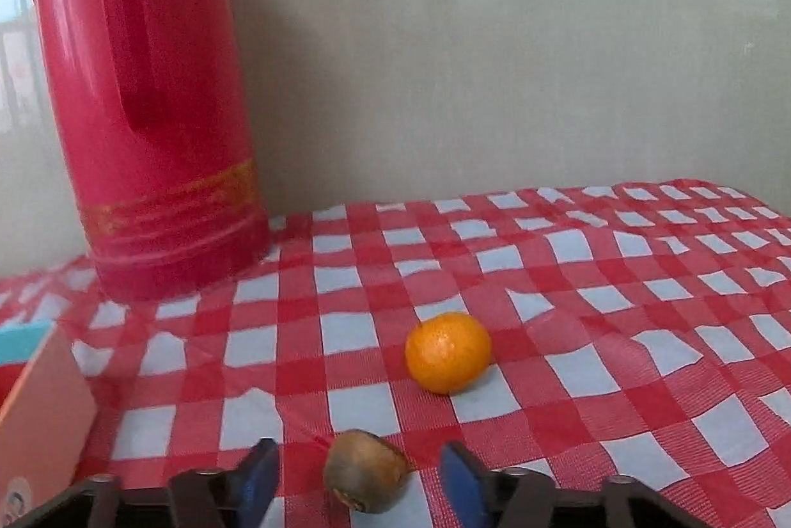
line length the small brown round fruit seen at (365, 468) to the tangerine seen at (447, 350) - 6.9 cm
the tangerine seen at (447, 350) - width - 4.0 cm
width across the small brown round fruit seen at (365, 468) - 2.9 cm
